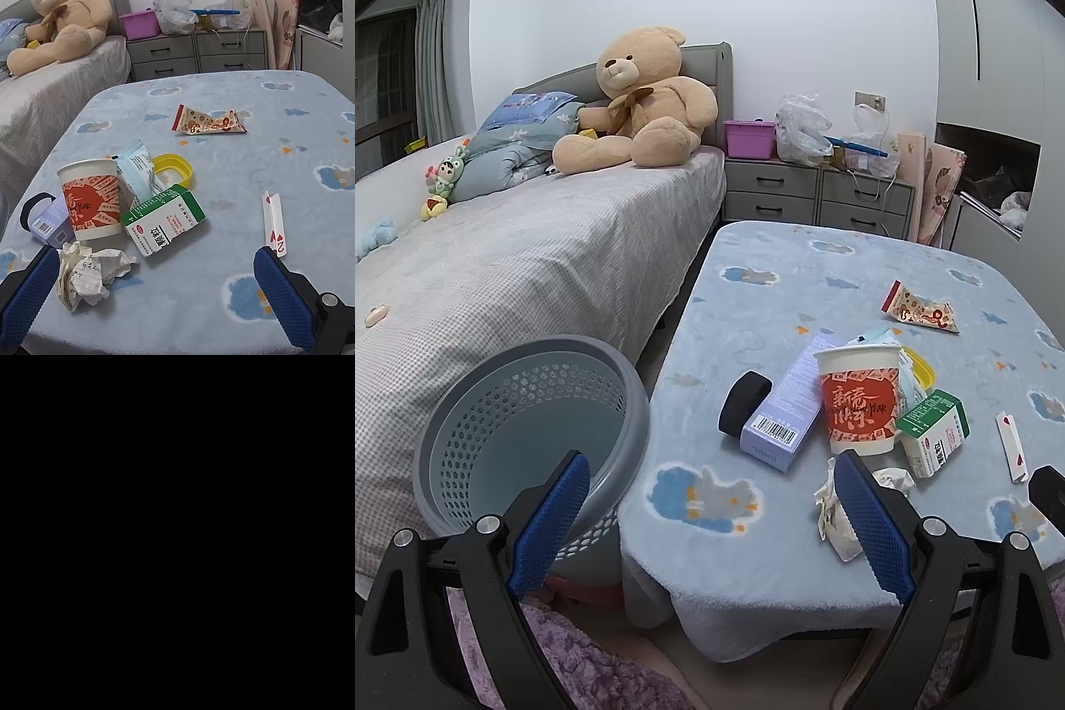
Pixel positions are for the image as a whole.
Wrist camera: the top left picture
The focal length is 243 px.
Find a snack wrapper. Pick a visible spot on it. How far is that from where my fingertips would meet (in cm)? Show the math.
Where the fingertips would meet: at (159, 246), depth ≈ 12.9 cm
Snack wrapper: at (208, 120), depth ≈ 42.3 cm
Forward = object depth − fingertip depth = 42.3 − 12.9 = 29.4 cm
Right of the fingertips ≈ 9.1 cm
Down from the fingertips ≈ -14.3 cm
Straight-line distance = √(forward² + right² + down²) = √(29.4² + 9.1² + (-14.3)²) = 33.9 cm
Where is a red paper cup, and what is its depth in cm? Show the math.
Position in the image: (91, 200)
Edges: (85, 160), (100, 238)
Size in pixels = √((100 − 85)² + (238 − 160)²) = 79 px
Real size ≈ 8.3 cm
Distance = focal length × real size / size in pixels = 243 × 8.3 / 79 = 25.5 cm
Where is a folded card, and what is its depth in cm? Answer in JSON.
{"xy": [273, 223], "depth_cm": 23.9}
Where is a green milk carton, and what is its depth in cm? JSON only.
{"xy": [165, 219], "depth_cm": 24.8}
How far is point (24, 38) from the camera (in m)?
1.378
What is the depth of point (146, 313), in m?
0.206
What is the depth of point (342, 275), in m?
0.181
